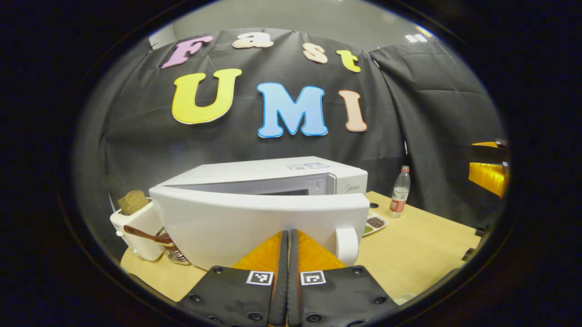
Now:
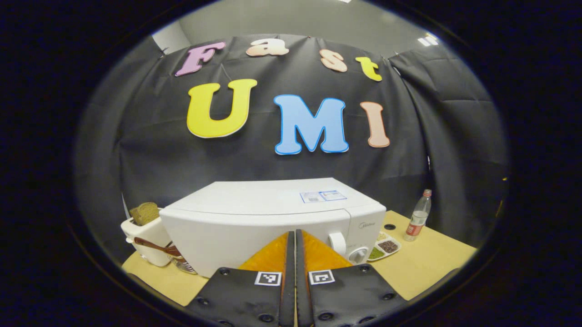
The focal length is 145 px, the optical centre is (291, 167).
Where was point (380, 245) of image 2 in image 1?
[367, 221]
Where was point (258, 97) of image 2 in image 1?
[242, 85]
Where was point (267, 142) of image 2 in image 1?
[250, 127]
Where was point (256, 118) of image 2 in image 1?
[239, 105]
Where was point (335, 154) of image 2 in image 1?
[315, 137]
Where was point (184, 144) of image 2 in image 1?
[169, 132]
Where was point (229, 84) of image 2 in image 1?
[214, 74]
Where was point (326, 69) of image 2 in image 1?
[308, 60]
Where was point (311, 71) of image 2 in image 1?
[293, 61]
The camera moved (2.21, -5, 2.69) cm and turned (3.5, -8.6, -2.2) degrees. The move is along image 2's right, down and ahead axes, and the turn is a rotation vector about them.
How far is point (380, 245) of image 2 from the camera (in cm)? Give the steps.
Match in image 1: (367, 221)
Lens distortion: too large to triangulate
Depth by eye ≈ 36.8 cm
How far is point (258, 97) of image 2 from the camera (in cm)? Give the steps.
Match in image 1: (242, 85)
Lens distortion: too large to triangulate
Depth by eye ≈ 58.8 cm
